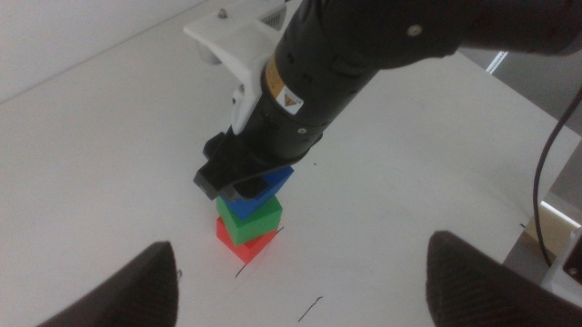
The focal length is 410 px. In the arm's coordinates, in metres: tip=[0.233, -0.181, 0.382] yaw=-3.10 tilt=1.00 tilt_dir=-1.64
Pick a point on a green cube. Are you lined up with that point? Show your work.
Green cube: at (245, 230)
Spot straight below the gripper: below the image
Offset right in the image ≈ -0.009 m
Offset up in the image ≈ 0.147 m
Image right, in the arm's axes = (cos(yaw), sin(yaw)) = (cos(-3.10), sin(-3.10)) = (-0.999, -0.042)
Image up, in the arm's axes = (-sin(yaw), cos(yaw)) = (0.042, -0.999)
Move = offset right * image right + offset up * image up = -0.009 * (-0.999, -0.042) + 0.147 * (0.042, -0.999) = (0.015, -0.146) m
Target = tip + move = (0.233, -0.181) + (0.015, -0.146) = (0.248, -0.327) m
Length of the move = sqrt(0.015^2 + (-0.146)^2) = 0.147 m
Lined up (within 0.02 m)? 0.147 >= 0.02, so no
